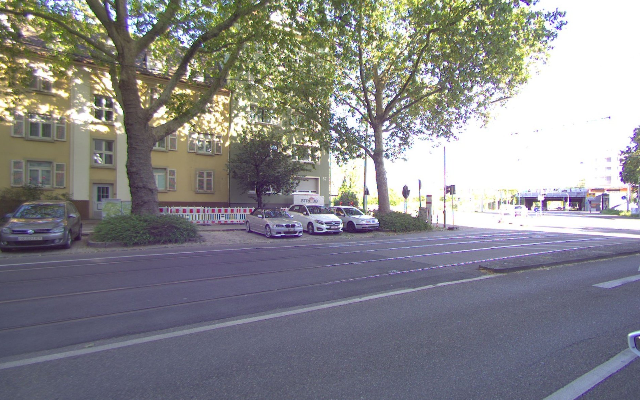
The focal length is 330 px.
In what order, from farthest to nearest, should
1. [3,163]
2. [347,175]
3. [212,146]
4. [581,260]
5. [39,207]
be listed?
[347,175] > [212,146] > [3,163] > [39,207] > [581,260]

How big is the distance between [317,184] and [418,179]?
40.4 ft

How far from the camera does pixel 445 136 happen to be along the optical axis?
86.0ft

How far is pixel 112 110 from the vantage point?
2324cm

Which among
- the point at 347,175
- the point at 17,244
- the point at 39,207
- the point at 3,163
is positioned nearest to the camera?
the point at 17,244

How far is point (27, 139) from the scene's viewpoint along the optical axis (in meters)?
20.8

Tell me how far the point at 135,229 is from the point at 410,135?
18.5 meters

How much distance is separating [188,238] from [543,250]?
41.3 feet

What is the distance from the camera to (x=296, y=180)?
26553 millimetres

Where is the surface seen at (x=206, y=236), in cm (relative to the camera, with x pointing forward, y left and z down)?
(1463, 496, 153)

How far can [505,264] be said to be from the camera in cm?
745

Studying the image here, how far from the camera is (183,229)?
13.4 m

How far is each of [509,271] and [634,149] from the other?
54552 mm

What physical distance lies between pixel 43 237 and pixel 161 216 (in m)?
3.83

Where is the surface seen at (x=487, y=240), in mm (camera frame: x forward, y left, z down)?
(12974, -6536, 1513)

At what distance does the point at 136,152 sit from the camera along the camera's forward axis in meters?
13.7

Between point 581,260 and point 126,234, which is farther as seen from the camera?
point 126,234

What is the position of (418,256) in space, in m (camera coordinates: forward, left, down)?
(8.74, -2.59, 1.44)

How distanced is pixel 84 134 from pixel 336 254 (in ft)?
71.0

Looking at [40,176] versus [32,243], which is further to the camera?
[40,176]

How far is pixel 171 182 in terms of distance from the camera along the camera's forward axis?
2529 centimetres

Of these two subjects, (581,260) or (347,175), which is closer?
(581,260)

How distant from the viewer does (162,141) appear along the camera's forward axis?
994 inches
